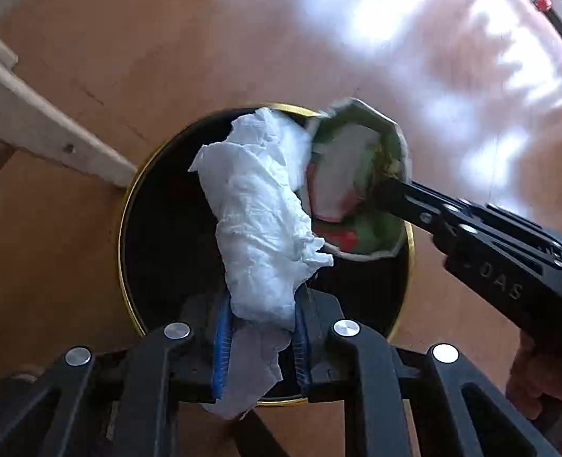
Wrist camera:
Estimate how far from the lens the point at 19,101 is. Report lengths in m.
0.166 metres from the camera.
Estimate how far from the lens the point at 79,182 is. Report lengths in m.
0.450 metres from the camera.
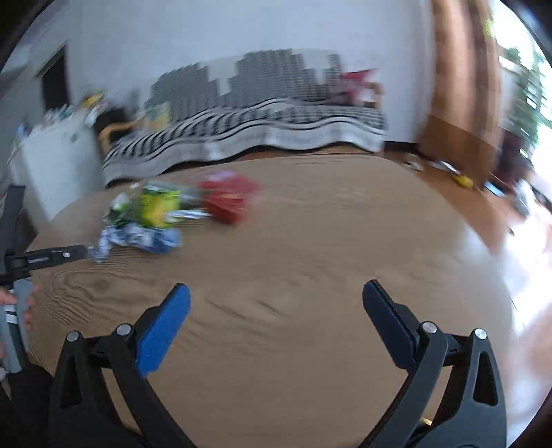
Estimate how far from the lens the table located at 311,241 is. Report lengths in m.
0.258 metres from the camera.
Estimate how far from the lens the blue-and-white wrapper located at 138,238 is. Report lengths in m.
0.252 metres from the camera.
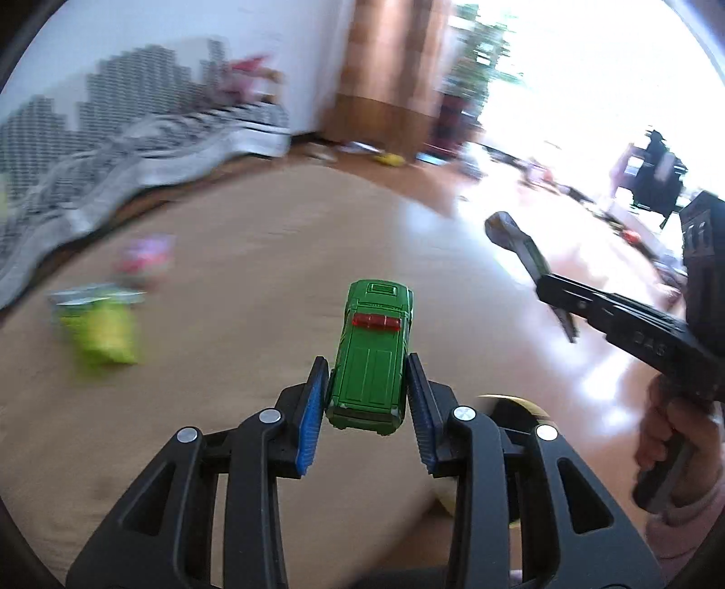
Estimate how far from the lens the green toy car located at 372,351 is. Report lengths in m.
0.111 metres from the camera.
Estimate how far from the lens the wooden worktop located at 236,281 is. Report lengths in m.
0.281 metres from the camera.
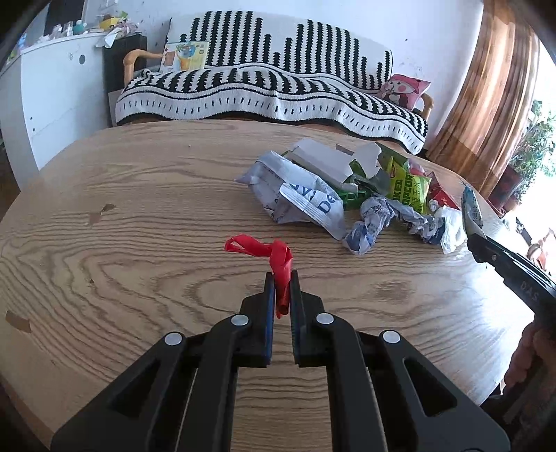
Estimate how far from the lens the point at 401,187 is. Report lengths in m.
0.236 metres from the camera.
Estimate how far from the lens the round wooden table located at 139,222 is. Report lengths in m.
0.185 metres from the camera.
